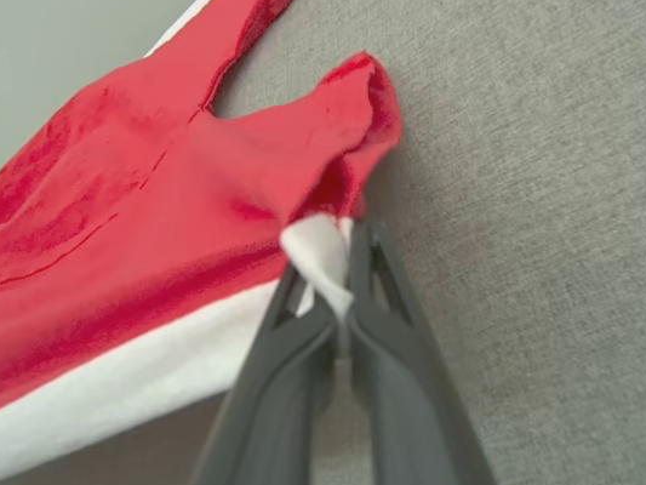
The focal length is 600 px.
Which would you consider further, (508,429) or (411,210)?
(411,210)

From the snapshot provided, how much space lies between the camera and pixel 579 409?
0.13 meters

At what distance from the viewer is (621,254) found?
136 mm

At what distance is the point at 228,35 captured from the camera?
29.7 centimetres

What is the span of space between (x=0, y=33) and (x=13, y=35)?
0.02m

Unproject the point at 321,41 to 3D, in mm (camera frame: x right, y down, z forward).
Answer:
(-1, -90, 260)

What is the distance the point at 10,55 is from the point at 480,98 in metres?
0.82

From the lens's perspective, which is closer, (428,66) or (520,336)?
(520,336)

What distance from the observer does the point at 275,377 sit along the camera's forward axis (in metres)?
0.08

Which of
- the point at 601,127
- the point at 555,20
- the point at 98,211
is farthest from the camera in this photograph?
the point at 98,211

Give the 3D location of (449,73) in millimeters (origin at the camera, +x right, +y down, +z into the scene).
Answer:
(42, -57, 195)

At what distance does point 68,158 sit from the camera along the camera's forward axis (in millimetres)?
318

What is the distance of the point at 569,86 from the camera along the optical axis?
16.3 cm

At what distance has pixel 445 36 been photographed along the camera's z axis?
20.5cm

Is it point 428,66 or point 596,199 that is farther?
point 428,66

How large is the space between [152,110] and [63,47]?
1.980ft

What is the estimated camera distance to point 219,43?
0.30 m

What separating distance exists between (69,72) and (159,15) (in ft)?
0.56

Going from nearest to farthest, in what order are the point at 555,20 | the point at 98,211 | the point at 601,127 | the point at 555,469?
the point at 555,469
the point at 601,127
the point at 555,20
the point at 98,211

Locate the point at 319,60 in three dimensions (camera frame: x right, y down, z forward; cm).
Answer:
(-0.2, -7.9, 25.3)

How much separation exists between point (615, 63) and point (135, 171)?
21.7cm

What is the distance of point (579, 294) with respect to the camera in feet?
0.45

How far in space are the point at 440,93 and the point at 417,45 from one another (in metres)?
0.03
